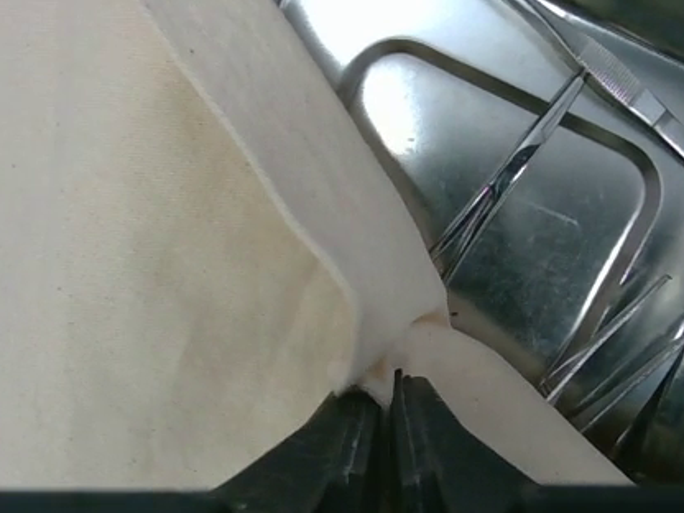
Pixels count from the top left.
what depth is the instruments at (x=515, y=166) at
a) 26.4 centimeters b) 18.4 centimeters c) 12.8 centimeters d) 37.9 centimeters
b) 18.4 centimeters

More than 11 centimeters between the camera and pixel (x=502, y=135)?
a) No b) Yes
b) Yes

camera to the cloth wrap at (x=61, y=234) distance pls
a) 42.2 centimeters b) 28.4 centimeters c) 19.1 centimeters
c) 19.1 centimeters

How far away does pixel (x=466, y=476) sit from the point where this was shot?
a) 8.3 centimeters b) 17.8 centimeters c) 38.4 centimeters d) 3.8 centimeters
a) 8.3 centimeters

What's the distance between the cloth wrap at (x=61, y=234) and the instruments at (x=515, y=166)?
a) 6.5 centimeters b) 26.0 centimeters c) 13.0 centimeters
c) 13.0 centimeters

